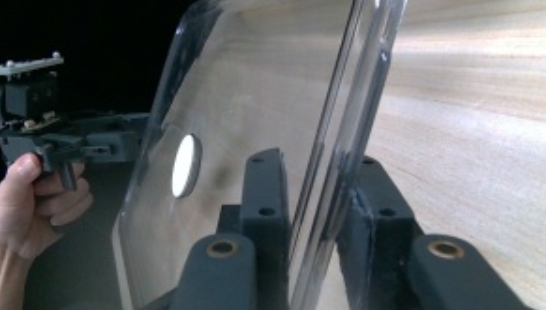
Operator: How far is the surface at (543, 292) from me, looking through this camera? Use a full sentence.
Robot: The distance between the lens and the surface at (543, 292) is 8.6 centimetres.
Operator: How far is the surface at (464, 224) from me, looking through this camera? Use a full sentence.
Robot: The distance between the lens and the surface at (464, 224) is 10.6 centimetres.
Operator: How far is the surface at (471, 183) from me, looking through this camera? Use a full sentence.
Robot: The distance between the lens and the surface at (471, 183) is 10.9 centimetres.
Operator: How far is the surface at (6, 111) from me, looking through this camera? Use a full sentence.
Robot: The distance between the lens and the surface at (6, 111) is 36.5 centimetres.
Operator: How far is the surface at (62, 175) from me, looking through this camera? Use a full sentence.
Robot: The distance between the lens and the surface at (62, 175) is 34.5 centimetres.
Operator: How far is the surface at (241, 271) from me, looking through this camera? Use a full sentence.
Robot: The distance between the lens and the surface at (241, 271) is 6.5 centimetres.
